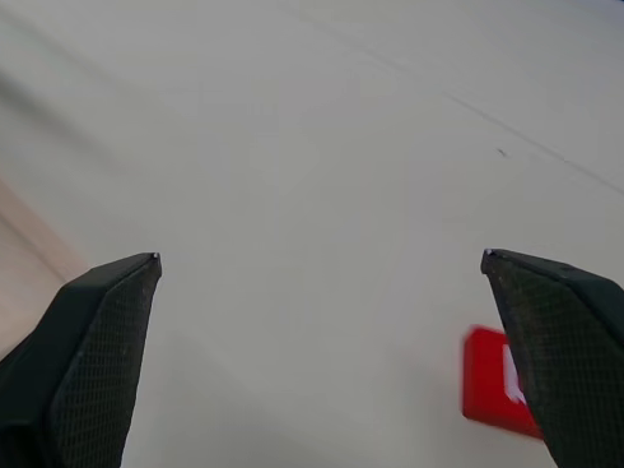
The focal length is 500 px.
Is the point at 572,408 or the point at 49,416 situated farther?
the point at 572,408

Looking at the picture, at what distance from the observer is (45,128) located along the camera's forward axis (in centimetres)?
22.4

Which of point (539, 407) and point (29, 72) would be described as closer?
point (539, 407)

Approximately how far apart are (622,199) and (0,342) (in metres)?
0.297

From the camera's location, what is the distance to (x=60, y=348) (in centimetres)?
6.2

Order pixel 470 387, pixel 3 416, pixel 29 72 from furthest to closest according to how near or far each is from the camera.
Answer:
1. pixel 29 72
2. pixel 470 387
3. pixel 3 416

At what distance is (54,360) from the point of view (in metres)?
0.061

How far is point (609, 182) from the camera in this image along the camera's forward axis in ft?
0.933

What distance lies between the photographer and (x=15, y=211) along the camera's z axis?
19.0 centimetres

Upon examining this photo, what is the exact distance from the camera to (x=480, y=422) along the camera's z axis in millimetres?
162

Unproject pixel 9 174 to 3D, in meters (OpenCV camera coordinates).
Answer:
(-0.130, -0.026, 0.205)

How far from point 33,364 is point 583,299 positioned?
76 millimetres

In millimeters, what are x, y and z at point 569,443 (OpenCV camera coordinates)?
(39, 31, 79)

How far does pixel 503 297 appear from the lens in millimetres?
100

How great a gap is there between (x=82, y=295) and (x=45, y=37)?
0.251 metres

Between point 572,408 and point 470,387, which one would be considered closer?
point 572,408

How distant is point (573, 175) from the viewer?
0.927 feet

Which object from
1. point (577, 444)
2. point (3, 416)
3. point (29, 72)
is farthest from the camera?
point (29, 72)

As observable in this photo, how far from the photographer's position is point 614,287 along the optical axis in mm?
79

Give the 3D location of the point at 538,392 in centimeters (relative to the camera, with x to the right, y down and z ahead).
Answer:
(3.8, 2.7, 8.8)

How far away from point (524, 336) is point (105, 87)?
23.0 cm

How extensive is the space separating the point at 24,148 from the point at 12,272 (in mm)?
68
